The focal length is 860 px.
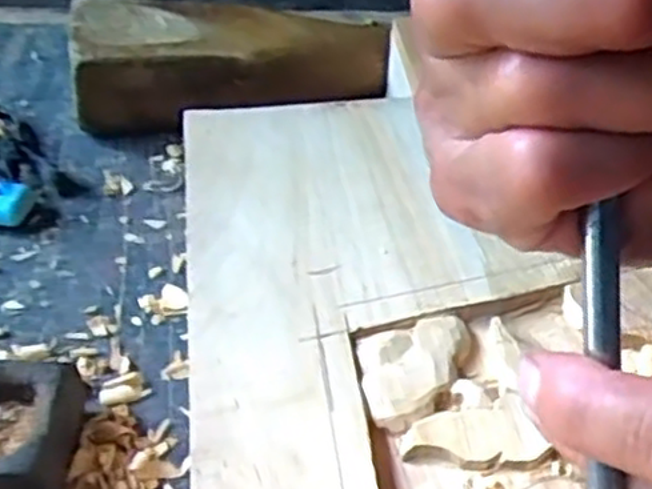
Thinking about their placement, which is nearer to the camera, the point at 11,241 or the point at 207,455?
the point at 207,455

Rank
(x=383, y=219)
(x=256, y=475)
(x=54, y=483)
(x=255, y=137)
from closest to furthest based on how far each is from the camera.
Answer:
(x=256, y=475) → (x=54, y=483) → (x=383, y=219) → (x=255, y=137)

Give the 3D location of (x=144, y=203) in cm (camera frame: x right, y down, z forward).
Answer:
(-8.4, -1.9, 41.2)

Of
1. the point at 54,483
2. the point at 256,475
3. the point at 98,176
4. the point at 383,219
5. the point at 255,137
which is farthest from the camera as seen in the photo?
the point at 98,176

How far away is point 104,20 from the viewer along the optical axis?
443mm

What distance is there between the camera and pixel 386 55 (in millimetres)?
457

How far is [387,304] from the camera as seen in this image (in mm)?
290

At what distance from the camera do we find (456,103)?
184mm

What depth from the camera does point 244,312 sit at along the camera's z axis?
0.940 ft

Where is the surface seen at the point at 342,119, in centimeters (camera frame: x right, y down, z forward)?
(0.7, -5.4, 37.1)

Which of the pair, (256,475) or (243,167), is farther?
(243,167)

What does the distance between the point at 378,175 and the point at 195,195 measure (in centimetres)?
7.2

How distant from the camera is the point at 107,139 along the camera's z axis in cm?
44.2

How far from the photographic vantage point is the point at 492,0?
0.151m

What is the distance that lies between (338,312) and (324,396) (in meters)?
0.034

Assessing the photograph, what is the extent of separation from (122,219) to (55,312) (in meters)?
0.060

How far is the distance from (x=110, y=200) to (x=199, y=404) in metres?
0.177

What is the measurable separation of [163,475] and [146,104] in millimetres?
199

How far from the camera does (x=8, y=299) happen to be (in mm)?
364

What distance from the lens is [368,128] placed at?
0.368 meters

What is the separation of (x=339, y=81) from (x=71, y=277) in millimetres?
171

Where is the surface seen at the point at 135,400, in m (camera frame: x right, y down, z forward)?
(-0.070, 0.058, 0.329)

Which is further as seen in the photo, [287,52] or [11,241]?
[287,52]
